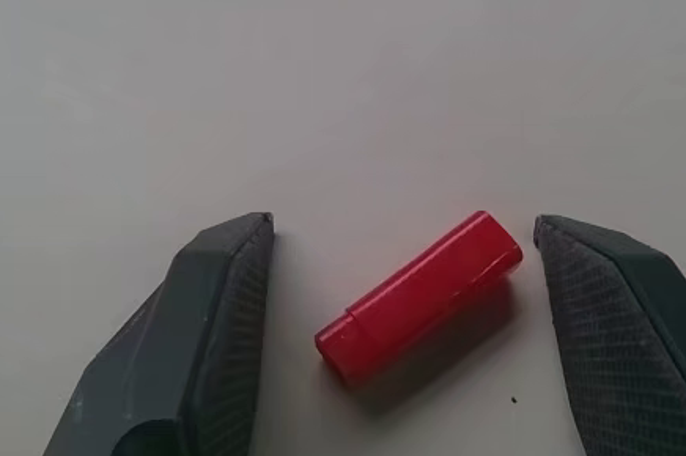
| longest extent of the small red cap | 32 millimetres. |
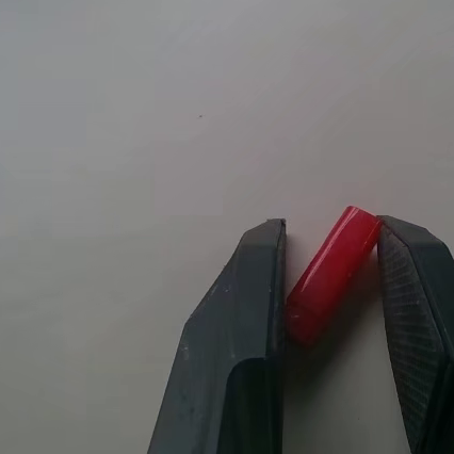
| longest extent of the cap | 32 millimetres. |
